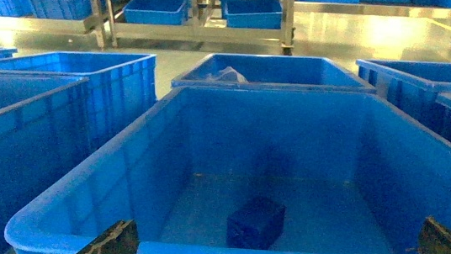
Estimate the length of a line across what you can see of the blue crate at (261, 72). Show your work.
True span ≈ 33.9 cm
Edges: (190, 70), (354, 75)
Span in pixels = √((354 - 190)² + (75 - 70)²) = 164 px
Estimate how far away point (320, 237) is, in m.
0.446
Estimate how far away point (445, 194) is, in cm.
31.1
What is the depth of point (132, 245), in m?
0.098
